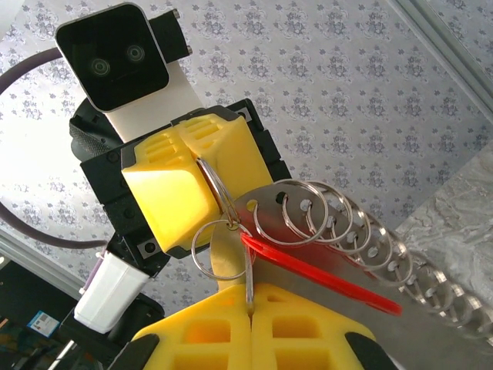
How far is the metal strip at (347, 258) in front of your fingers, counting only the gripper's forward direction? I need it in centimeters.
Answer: 1.5cm
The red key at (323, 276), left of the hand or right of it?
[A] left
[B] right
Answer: B
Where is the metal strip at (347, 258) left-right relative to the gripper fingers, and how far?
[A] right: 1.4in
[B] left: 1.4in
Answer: A
